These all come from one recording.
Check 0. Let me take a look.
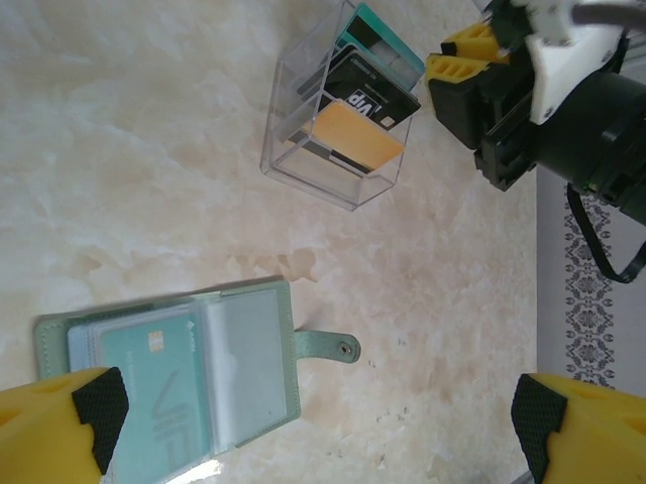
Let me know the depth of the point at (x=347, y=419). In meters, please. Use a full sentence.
In this image, the depth of the point at (x=347, y=419) is roughly 0.345 metres.

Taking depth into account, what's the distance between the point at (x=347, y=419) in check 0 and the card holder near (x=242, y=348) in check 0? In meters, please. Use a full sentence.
The straight-line distance between the point at (x=347, y=419) in check 0 and the card holder near (x=242, y=348) in check 0 is 0.138 metres.

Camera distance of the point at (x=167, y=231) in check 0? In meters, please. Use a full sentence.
The point at (x=167, y=231) in check 0 has a depth from the camera of 0.239 metres.

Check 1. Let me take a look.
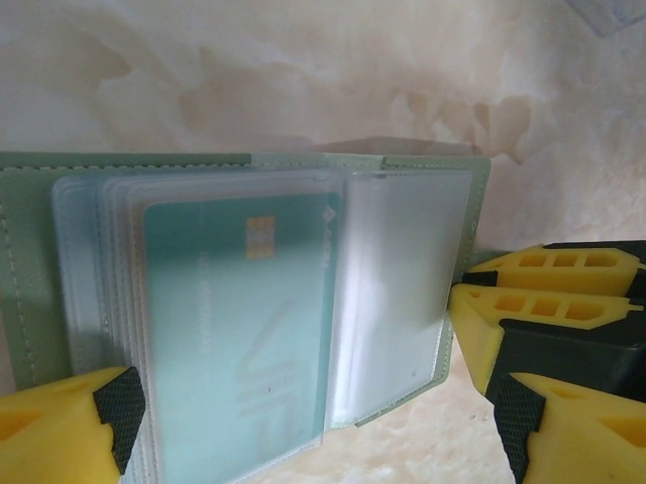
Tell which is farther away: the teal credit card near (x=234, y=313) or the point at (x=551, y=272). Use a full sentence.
Between the teal credit card near (x=234, y=313) and the point at (x=551, y=272), the more distant from the lens is the point at (x=551, y=272).

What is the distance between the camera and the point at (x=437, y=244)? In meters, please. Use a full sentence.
The point at (x=437, y=244) appears at a camera distance of 0.156 metres.

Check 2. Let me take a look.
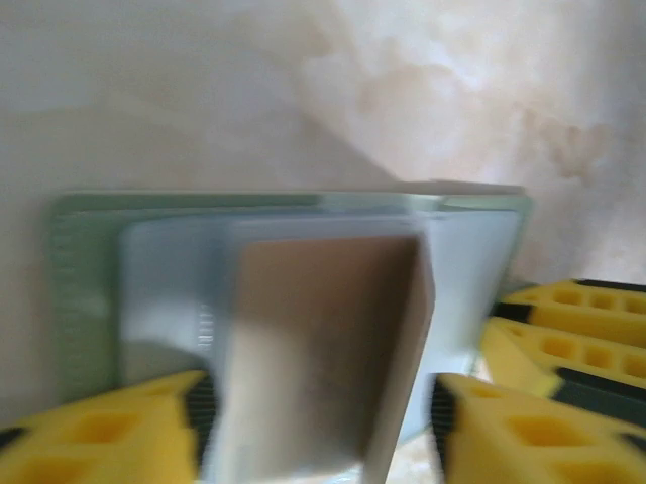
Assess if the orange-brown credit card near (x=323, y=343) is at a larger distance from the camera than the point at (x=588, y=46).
no

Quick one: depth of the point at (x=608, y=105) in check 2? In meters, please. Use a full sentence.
The camera sees the point at (x=608, y=105) in check 2 at a depth of 0.171 metres.

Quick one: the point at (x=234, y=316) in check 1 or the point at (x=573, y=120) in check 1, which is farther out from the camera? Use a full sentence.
Of the two, the point at (x=573, y=120) in check 1 and the point at (x=234, y=316) in check 1, the farther is the point at (x=573, y=120) in check 1.

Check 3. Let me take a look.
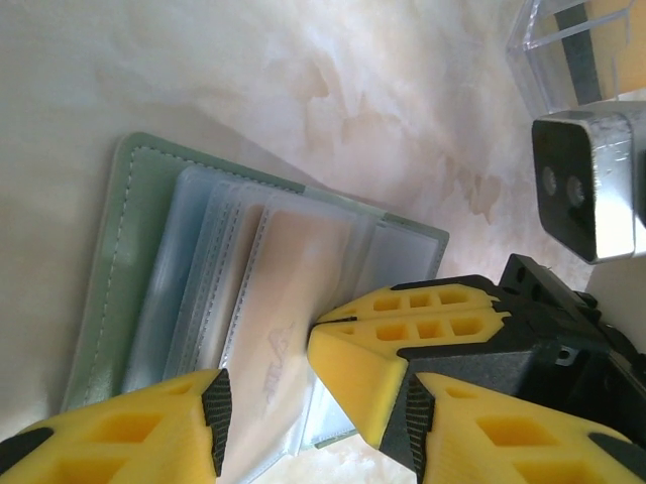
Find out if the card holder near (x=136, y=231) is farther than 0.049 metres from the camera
yes

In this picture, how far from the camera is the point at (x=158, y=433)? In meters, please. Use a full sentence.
From the viewpoint of this photo, the point at (x=158, y=433) is 0.063 metres away.

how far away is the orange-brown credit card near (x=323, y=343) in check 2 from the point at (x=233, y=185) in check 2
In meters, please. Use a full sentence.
The point at (x=233, y=185) in check 2 and the orange-brown credit card near (x=323, y=343) in check 2 are 0.052 metres apart.

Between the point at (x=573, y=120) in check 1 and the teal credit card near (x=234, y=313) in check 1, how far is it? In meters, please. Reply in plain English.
Straight-line distance, the teal credit card near (x=234, y=313) in check 1 to the point at (x=573, y=120) in check 1: 0.189 metres.

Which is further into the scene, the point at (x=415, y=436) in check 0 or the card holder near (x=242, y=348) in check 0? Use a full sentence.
Ranking the point at (x=415, y=436) in check 0 and the card holder near (x=242, y=348) in check 0 by depth, the farther comes out as the point at (x=415, y=436) in check 0.

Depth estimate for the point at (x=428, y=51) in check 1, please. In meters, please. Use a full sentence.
The distance from the camera to the point at (x=428, y=51) in check 1 is 0.131 metres.

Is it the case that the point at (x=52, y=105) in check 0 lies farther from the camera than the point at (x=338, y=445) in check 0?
no

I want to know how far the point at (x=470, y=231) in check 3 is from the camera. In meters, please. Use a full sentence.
Along the camera's viewing axis, the point at (x=470, y=231) in check 3 is 0.231 metres out.

